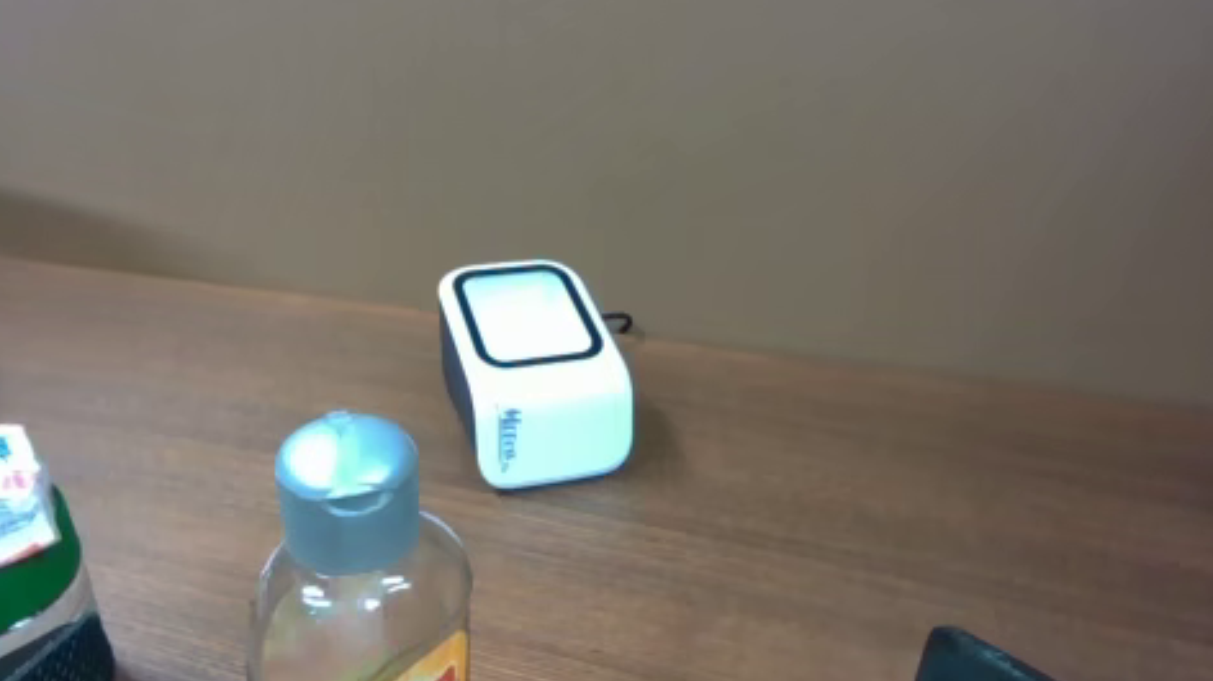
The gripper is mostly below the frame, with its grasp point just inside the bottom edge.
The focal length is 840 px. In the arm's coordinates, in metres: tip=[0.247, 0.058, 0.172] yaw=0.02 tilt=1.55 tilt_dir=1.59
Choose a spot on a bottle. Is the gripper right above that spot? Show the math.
Bottle: at (358, 648)
Where the gripper would land: below the image
Gap right in the image: about -0.034 m
Gap up in the image: about 0.069 m
Image right, in the arm's axes = (cos(yaw), sin(yaw)) = (cos(0.02), sin(0.02)) = (1.000, 0.020)
Image up, in the arm's axes = (-sin(yaw), cos(yaw)) = (-0.020, 1.000)
Move = gap right * image right + gap up * image up = -0.034 * (1.000, 0.020) + 0.069 * (-0.020, 1.000) = (-0.035, 0.068) m
Goal = tip + move = (0.247, 0.058) + (-0.035, 0.068) = (0.212, 0.126) m
Distance to move = sqrt((-0.035)^2 + 0.068^2) = 0.076 m
Lined up (within 0.02 m)? 0.076 >= 0.02, so no
